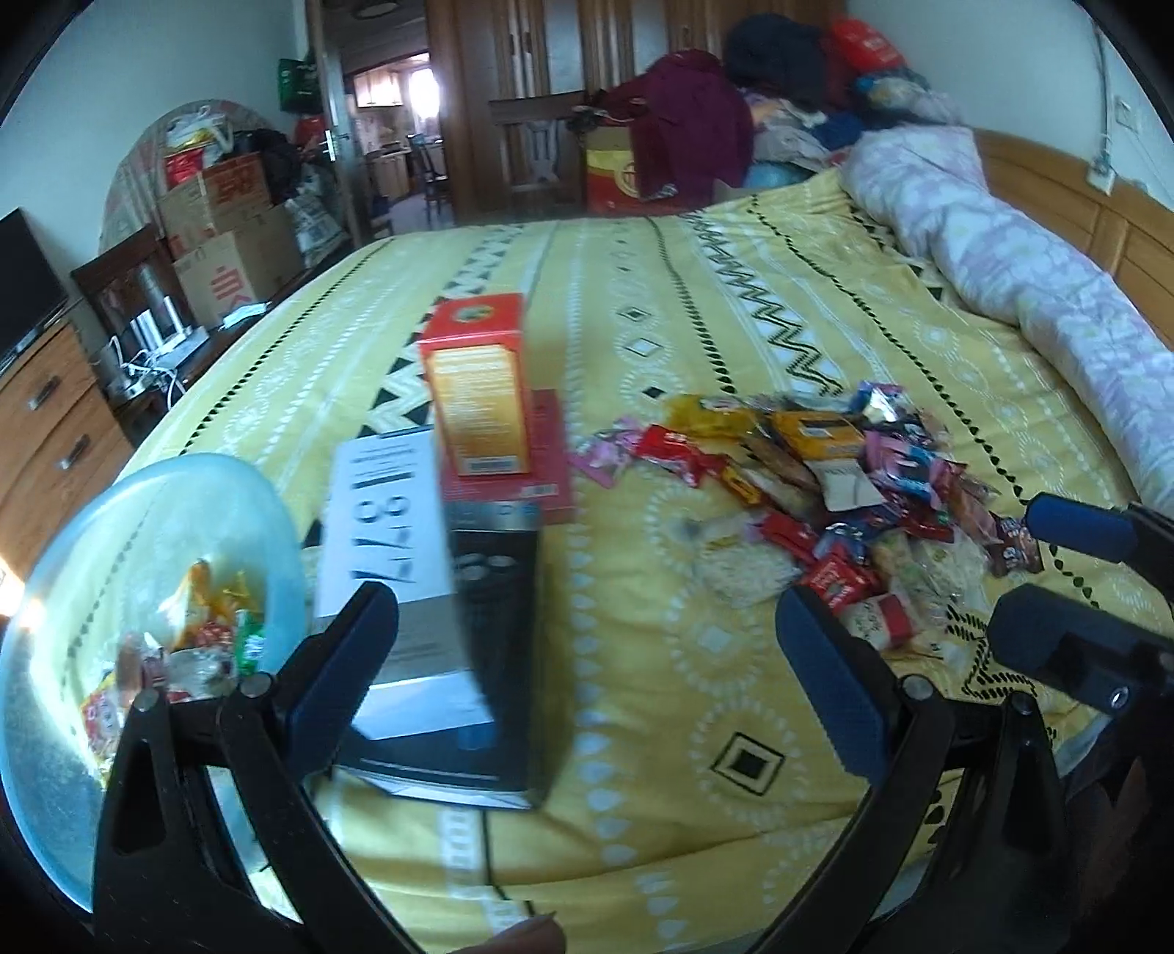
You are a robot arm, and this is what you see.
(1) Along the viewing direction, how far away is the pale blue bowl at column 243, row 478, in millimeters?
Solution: 233
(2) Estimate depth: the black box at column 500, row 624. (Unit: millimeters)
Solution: 220
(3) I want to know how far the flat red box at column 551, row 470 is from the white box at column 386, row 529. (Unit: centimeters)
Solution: 21.5
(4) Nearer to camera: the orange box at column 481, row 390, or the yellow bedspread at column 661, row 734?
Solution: yellow bedspread
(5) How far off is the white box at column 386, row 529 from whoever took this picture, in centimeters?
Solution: 18.9
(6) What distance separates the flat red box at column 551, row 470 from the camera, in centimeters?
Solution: 39.3
